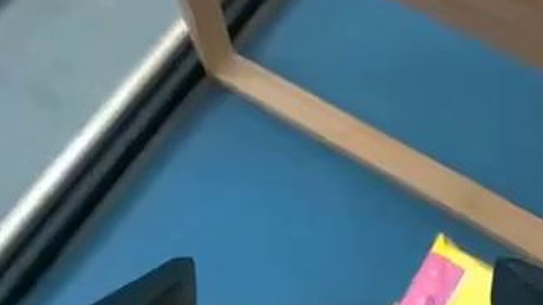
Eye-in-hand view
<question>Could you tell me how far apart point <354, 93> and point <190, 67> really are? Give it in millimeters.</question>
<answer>99 millimeters.</answer>
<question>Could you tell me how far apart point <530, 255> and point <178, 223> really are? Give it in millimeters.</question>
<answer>187 millimeters.</answer>
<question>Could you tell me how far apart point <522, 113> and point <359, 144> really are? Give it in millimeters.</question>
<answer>97 millimeters.</answer>
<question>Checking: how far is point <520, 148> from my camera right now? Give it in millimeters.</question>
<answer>296 millimeters.</answer>
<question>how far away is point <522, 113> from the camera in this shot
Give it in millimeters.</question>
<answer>305 millimeters.</answer>
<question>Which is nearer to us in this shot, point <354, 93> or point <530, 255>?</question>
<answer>Point <530, 255>.</answer>
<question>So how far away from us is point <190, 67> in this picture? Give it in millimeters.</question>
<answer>329 millimeters.</answer>
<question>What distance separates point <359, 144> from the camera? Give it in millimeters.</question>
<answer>299 millimeters.</answer>
